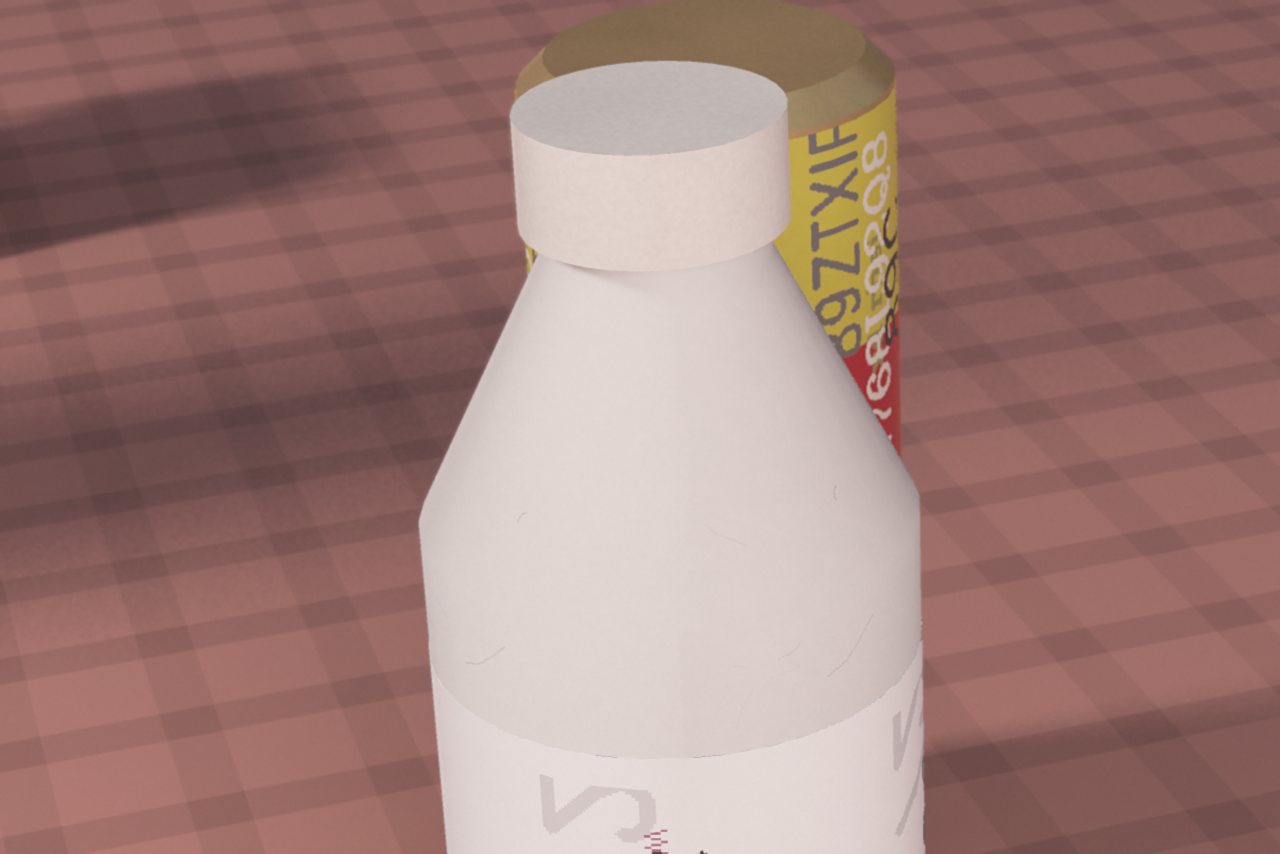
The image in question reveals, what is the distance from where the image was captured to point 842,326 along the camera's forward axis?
1.427 ft

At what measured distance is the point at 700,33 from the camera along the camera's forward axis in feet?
1.459

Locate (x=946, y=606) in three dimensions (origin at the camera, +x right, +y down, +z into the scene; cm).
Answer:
(5.5, 3.2, 56.7)

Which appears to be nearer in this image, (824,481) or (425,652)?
(824,481)

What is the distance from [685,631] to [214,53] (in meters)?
0.563

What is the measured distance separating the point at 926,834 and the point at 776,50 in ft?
0.445

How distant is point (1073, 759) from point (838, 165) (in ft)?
0.451

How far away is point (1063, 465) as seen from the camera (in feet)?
2.022

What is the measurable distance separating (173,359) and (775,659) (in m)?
0.365

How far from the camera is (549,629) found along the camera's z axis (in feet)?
1.114

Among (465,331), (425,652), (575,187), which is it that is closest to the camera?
(575,187)

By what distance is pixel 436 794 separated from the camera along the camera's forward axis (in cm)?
51.9

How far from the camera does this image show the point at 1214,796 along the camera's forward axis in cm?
50.6

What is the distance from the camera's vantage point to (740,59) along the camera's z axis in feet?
1.423

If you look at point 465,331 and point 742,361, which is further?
point 465,331

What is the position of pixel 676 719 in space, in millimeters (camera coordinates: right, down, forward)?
(4, 32, 341)

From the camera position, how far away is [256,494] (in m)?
0.622
